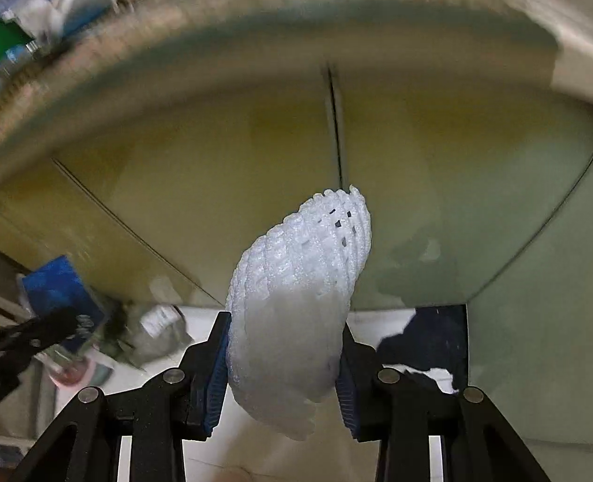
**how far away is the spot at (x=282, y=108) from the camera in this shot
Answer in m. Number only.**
0.191

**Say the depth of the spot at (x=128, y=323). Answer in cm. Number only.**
77.0

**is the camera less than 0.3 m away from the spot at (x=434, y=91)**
Yes.

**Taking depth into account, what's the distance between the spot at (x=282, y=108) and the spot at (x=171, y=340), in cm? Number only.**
77.9

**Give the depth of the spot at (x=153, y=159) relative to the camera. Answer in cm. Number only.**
24.0

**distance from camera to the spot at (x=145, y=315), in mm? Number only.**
779

